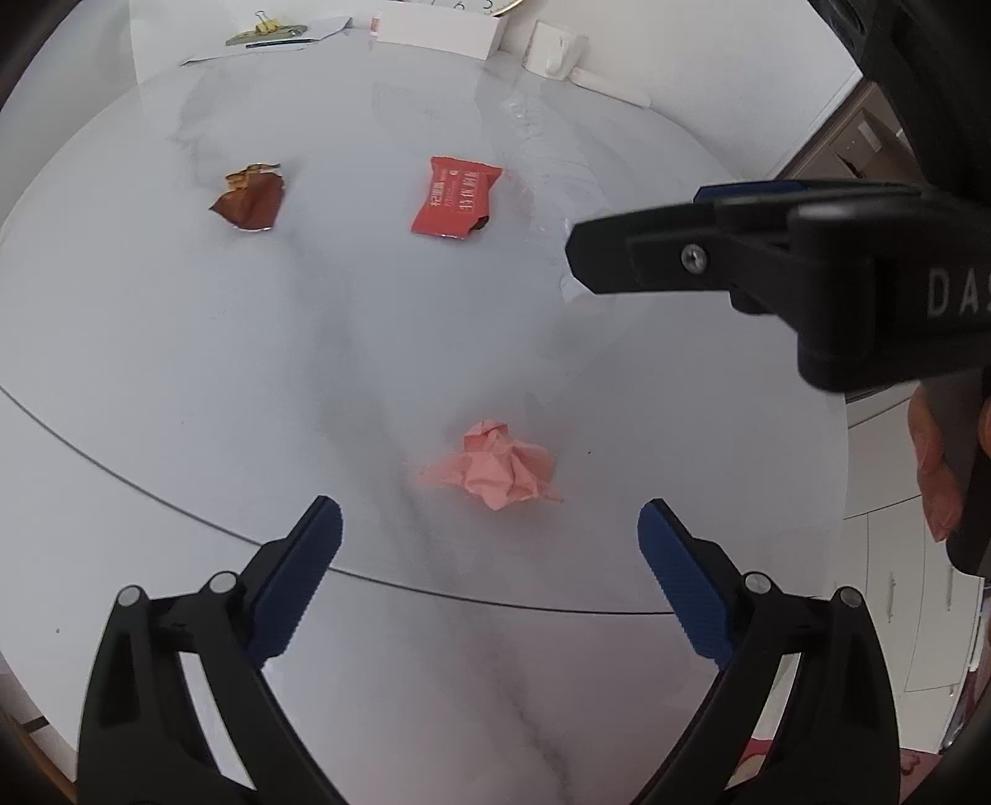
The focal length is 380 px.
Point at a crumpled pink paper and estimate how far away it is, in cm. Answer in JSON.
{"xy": [498, 464], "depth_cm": 18.8}
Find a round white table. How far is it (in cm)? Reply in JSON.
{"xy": [185, 372], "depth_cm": 17.0}
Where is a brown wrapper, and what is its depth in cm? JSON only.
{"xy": [251, 197], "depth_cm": 20.6}
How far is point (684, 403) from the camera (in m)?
0.254
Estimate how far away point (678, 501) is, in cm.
22.4
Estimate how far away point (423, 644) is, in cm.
15.8
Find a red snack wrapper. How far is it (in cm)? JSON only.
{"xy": [454, 197], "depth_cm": 24.5}
